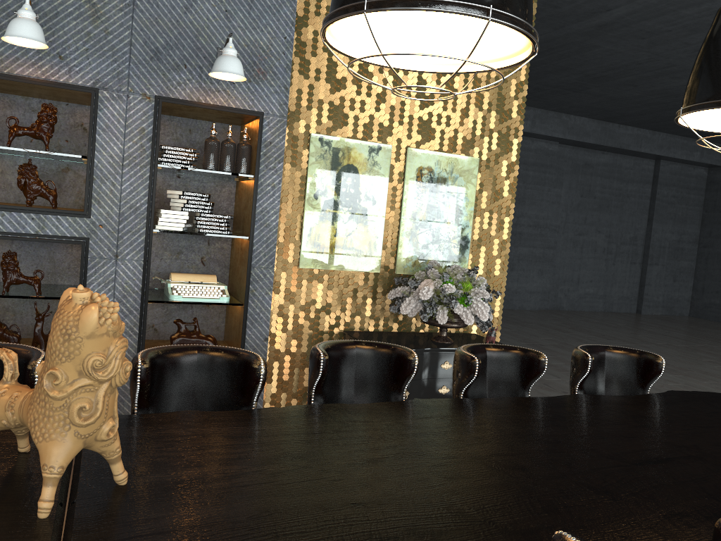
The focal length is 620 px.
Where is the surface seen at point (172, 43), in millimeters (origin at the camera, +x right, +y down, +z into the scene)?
(-1277, -1502, 4249)

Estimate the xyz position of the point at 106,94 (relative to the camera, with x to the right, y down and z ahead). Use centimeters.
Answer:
(-168, -112, 412)

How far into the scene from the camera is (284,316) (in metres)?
5.02

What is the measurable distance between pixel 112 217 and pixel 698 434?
11.9ft

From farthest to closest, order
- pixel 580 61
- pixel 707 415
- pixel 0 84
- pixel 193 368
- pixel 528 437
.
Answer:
1. pixel 580 61
2. pixel 0 84
3. pixel 707 415
4. pixel 193 368
5. pixel 528 437

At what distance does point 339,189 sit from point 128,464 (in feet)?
11.7

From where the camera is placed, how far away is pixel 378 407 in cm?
249

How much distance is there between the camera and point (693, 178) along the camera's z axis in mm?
15688

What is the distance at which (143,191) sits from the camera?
4.27m

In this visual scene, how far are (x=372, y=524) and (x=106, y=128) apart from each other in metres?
3.49

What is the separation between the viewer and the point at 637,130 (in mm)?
14157

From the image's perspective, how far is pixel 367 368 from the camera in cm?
287

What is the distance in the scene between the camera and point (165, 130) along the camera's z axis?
485 cm

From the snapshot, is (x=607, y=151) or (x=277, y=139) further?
(x=607, y=151)

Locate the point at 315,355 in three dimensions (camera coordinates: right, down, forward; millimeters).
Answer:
(-192, 385, 2635)

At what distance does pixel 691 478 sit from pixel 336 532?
127 centimetres

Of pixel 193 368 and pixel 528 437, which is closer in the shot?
pixel 528 437

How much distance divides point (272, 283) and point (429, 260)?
1.49 m

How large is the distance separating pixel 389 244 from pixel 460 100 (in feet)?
4.62

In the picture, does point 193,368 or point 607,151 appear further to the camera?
point 607,151

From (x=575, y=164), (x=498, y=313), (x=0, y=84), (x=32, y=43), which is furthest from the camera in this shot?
(x=575, y=164)

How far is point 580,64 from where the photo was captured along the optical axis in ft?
31.2

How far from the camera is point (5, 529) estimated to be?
4.41ft
